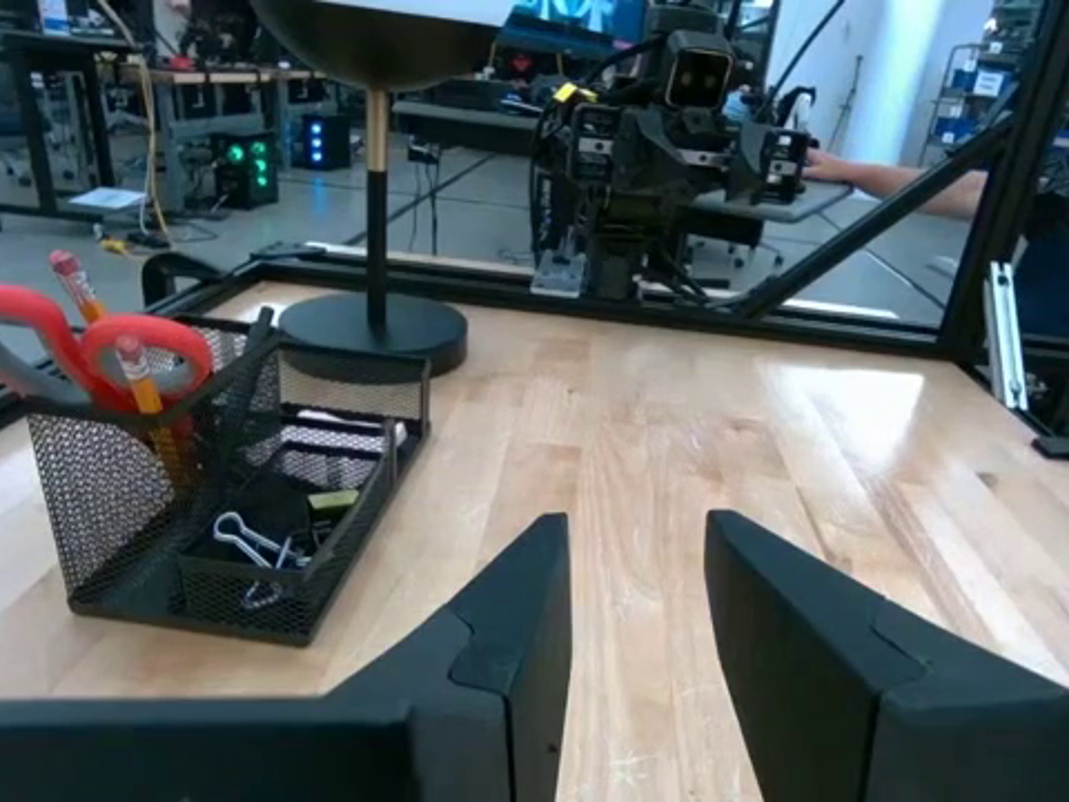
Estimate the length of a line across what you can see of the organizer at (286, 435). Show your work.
Real span ≈ 15.5 cm
Edges: (34, 450), (389, 502)
Span in the image = √((389 - 34)² + (502 - 450)²) = 359 px
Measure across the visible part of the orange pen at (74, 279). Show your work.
Real span ≈ 2.8 cm
Edges: (56, 250), (99, 320)
Span in the image = √((99 - 56)² + (320 - 250)²) = 82 px
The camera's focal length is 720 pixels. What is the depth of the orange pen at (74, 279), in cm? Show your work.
Distance from the camera = focal length × real span / span in the image = 720 × 2.8 / 82 = 24.6 cm
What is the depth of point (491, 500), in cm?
41.8
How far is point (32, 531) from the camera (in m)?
0.349
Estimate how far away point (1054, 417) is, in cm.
74.3
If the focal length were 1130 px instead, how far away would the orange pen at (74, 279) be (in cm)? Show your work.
Distance from the camera = focal length × real span / span in the image = 1130 × 2.8 / 82 = 38.6 cm
